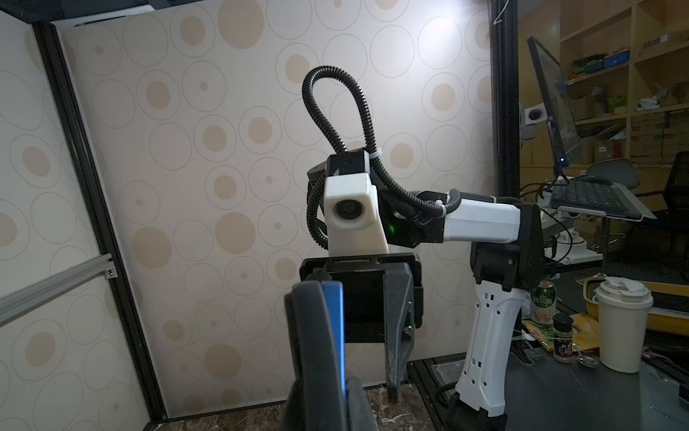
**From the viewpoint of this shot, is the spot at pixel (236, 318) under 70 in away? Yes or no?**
Yes.

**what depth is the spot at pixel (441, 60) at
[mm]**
Approximately 716 mm.

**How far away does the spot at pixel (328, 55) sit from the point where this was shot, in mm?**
Approximately 688 mm.

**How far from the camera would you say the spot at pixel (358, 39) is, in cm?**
Approximately 69.0 cm.

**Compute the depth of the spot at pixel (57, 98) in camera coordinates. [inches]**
Approximately 24.6 in.

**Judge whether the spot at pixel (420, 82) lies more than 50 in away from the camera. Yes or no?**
No.

